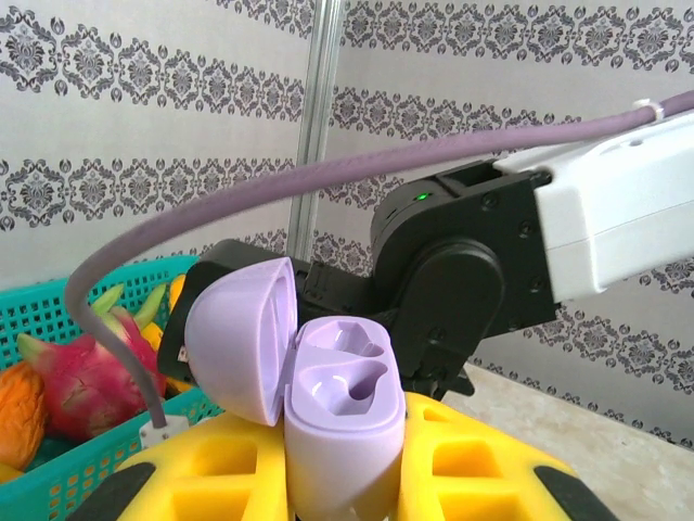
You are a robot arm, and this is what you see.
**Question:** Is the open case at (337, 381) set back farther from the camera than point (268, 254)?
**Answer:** no

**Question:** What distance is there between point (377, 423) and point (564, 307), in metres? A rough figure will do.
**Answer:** 0.67 m

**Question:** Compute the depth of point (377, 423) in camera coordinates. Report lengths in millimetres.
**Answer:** 68 mm

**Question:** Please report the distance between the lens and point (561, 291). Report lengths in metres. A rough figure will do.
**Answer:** 0.16 m

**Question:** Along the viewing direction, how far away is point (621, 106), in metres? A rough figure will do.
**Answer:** 0.56 m

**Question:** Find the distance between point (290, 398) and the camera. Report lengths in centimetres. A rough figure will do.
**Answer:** 7 cm

